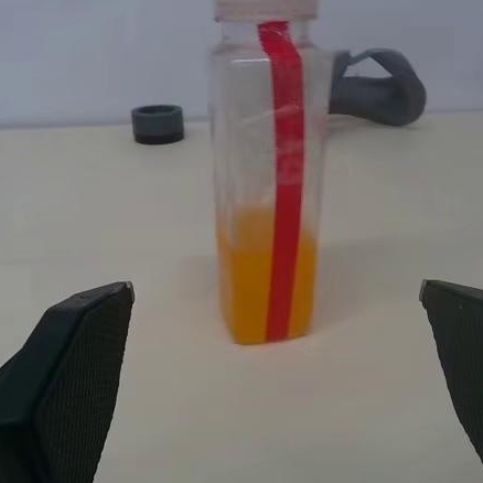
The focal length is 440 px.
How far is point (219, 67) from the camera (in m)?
0.17
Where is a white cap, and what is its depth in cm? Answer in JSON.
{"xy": [278, 8], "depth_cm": 16.3}
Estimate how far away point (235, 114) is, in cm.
17.6
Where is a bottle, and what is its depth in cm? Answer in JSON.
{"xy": [270, 82], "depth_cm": 17.0}
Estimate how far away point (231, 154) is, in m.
0.18
